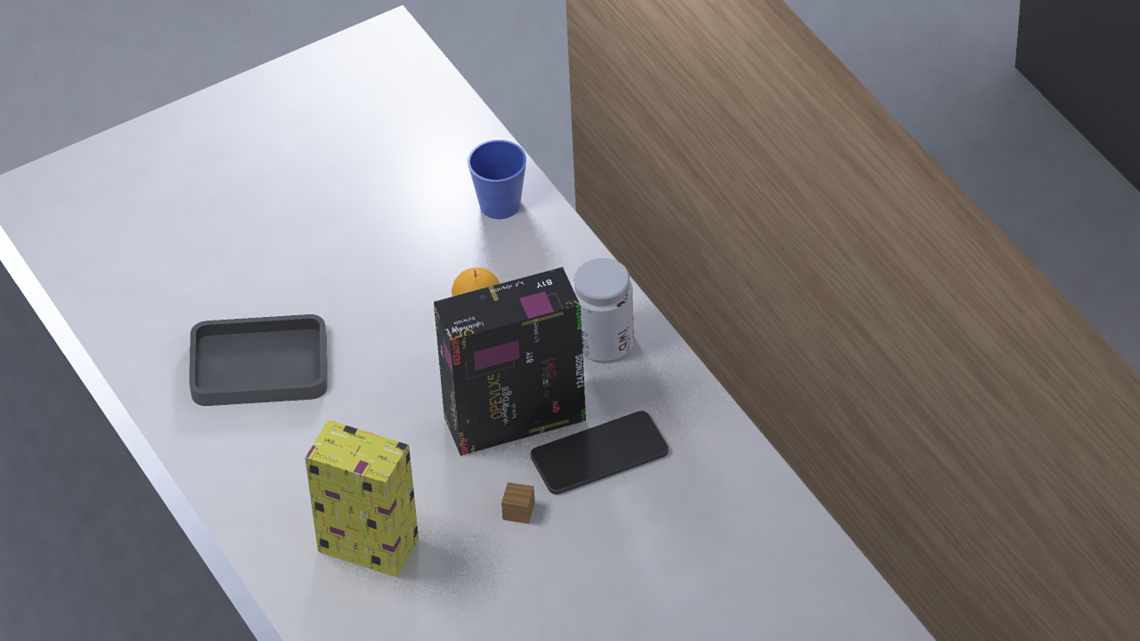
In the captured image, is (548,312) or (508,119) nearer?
(548,312)

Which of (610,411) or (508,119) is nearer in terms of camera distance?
(610,411)

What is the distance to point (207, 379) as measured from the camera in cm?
430.4

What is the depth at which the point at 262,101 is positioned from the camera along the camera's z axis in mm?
4625

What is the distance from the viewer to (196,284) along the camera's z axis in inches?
173.75

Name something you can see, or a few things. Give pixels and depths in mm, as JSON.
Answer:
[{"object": "phone", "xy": [598, 452], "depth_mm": 4200}, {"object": "box", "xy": [362, 498], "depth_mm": 4011}]

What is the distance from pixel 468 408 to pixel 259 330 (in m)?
0.333

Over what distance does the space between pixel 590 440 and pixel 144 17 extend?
6.075ft

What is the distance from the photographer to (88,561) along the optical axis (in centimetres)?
393.7

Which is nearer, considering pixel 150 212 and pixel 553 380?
pixel 553 380

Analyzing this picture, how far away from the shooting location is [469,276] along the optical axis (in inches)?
170.50

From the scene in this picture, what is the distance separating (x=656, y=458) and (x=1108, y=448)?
20.91 inches

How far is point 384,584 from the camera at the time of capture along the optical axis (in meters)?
4.090

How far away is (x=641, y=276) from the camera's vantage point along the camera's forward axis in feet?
16.720

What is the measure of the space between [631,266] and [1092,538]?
3.769 ft

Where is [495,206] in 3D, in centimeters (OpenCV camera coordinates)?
(-9.2, -14.1, 444.7)

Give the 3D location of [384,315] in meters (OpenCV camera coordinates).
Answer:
(-0.225, -0.006, 4.368)

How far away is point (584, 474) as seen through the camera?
417.8 cm
